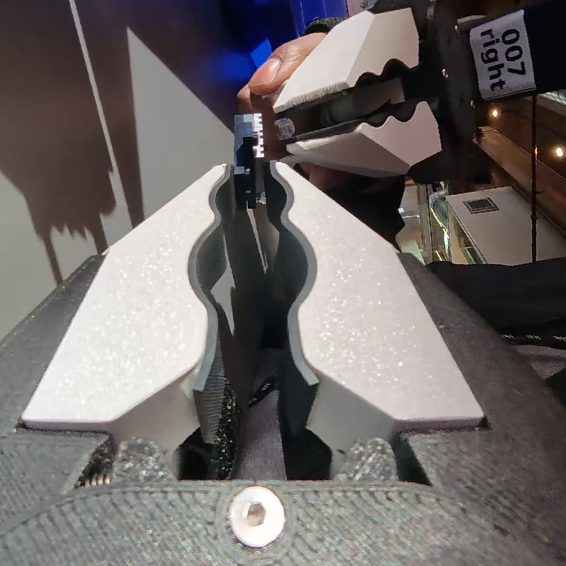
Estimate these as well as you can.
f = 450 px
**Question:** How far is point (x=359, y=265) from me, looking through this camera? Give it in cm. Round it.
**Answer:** I'd say 9 cm.

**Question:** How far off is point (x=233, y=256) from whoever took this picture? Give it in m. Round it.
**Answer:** Roughly 0.28 m from the viewpoint.

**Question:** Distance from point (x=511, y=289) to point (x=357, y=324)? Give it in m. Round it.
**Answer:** Roughly 0.28 m.

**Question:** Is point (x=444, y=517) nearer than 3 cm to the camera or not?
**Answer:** Nope

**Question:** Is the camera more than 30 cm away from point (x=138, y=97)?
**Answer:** Nope

